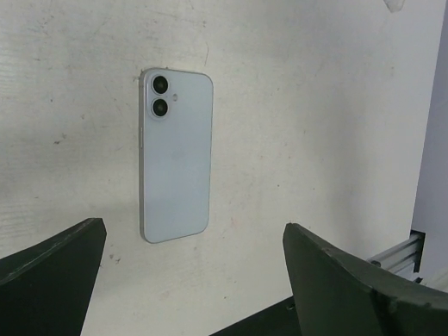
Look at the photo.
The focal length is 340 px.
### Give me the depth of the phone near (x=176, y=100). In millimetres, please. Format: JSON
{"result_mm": 282}

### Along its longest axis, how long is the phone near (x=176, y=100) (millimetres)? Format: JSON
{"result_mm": 144}

